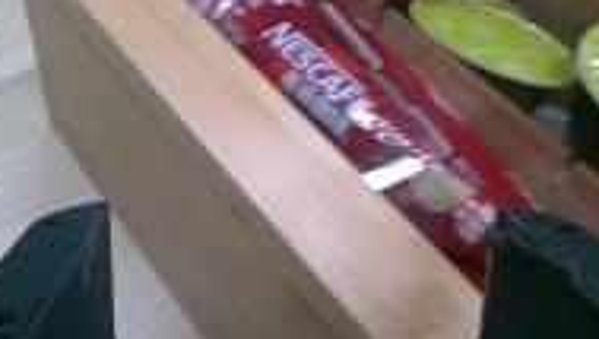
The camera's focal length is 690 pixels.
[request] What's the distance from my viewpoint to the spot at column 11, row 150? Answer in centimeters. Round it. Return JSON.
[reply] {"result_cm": 25}
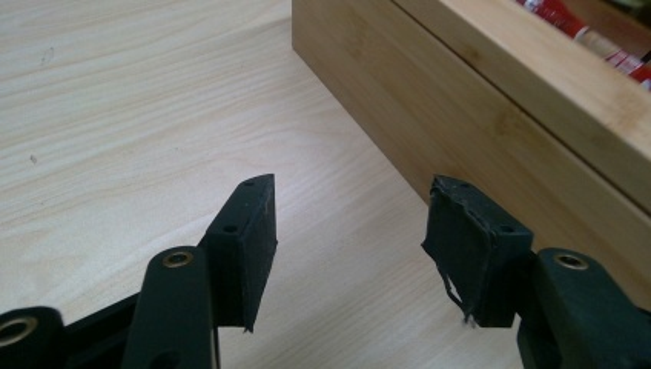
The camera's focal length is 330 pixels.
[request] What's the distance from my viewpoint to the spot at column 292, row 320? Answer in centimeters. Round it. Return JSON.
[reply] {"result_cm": 14}
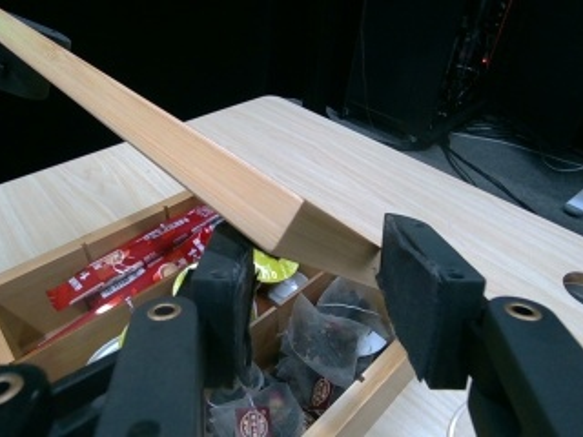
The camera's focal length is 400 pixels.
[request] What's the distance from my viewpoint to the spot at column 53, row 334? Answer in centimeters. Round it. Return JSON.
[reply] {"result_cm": 30}
